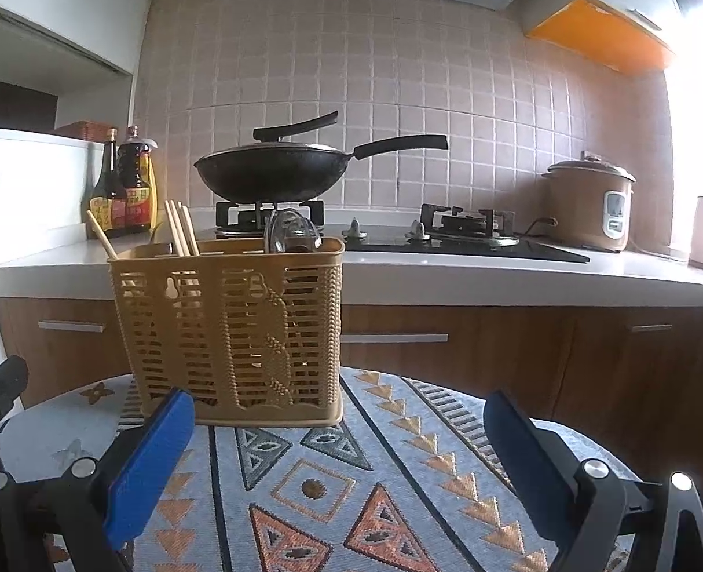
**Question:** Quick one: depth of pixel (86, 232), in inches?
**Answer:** Its depth is about 27.6 in.

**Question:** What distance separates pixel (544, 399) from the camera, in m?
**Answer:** I'd say 0.506 m.

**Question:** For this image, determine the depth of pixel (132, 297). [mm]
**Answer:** Around 240 mm.

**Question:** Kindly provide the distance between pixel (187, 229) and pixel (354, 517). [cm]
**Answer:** Best guess: 27.0 cm.

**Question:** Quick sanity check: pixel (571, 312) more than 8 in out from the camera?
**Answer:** Yes

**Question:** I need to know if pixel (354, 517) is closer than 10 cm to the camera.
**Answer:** No

